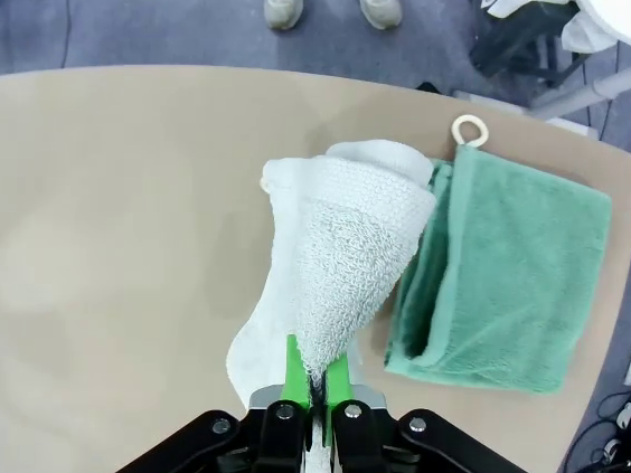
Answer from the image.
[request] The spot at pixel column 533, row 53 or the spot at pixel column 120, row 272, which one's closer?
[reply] the spot at pixel column 120, row 272
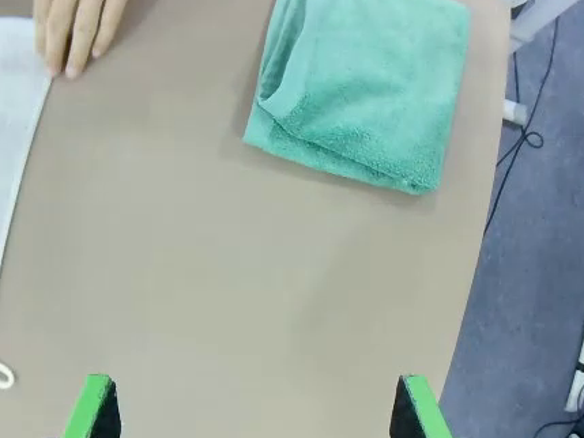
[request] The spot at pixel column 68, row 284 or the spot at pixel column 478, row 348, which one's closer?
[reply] the spot at pixel column 68, row 284
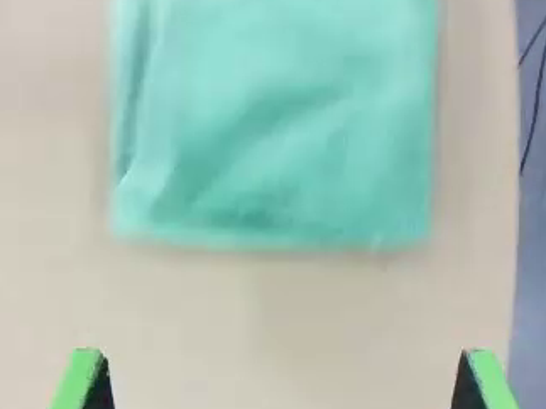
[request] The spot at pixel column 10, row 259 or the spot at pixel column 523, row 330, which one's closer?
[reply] the spot at pixel column 10, row 259
